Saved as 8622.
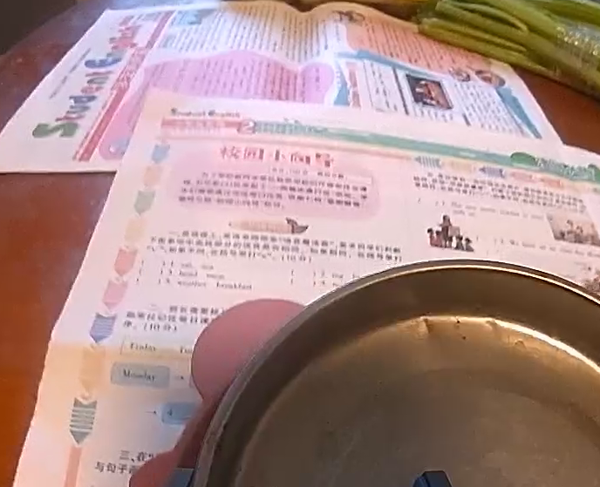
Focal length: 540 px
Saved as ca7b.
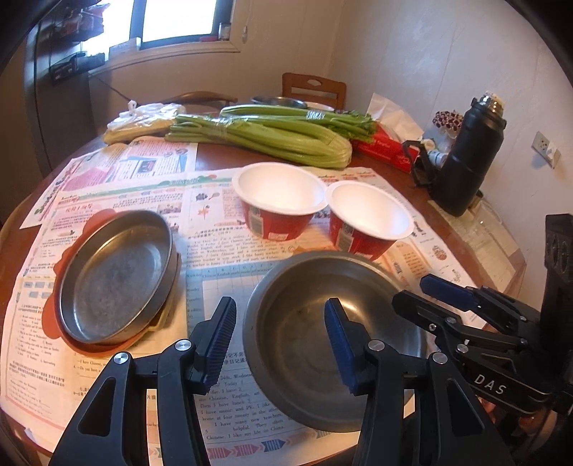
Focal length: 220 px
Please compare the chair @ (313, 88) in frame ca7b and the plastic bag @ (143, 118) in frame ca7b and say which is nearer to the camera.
plastic bag
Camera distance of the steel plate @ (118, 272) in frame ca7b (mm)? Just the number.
164
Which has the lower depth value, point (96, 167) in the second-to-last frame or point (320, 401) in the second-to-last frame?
point (320, 401) in the second-to-last frame
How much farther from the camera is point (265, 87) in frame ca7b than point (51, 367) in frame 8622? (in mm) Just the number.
948
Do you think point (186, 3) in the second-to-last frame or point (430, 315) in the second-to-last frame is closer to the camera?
point (430, 315) in the second-to-last frame
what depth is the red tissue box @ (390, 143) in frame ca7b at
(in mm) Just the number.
441
